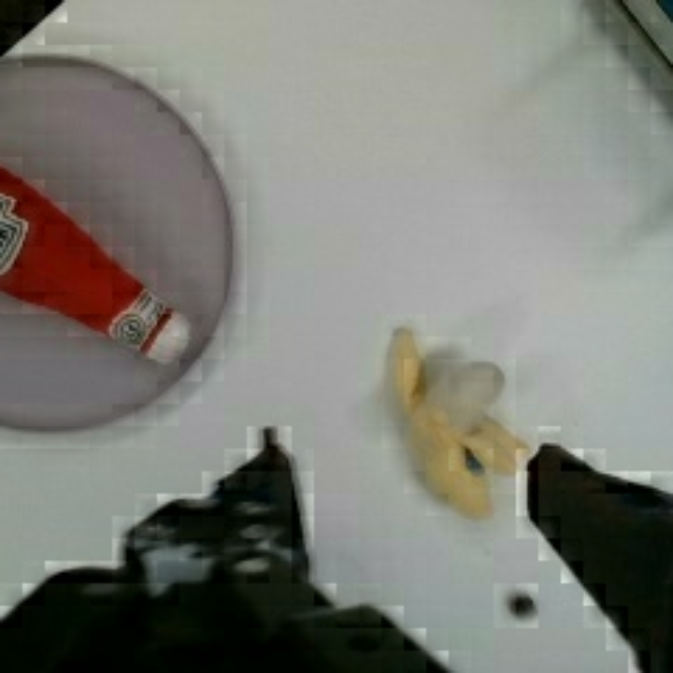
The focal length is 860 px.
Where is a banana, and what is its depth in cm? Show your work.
Pixel: (447, 436)
Opposite edges: (435, 352), (490, 511)
Apparent span = sqrt((490 - 435)^2 + (511 - 352)^2) = 168 px
True span ≈ 11.5 cm
Distance = focal length * true span / apparent span = 860 * 11.5 / 168 = 58.9 cm
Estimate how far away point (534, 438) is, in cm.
60.1
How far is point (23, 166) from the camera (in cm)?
57.4
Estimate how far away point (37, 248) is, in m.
0.536
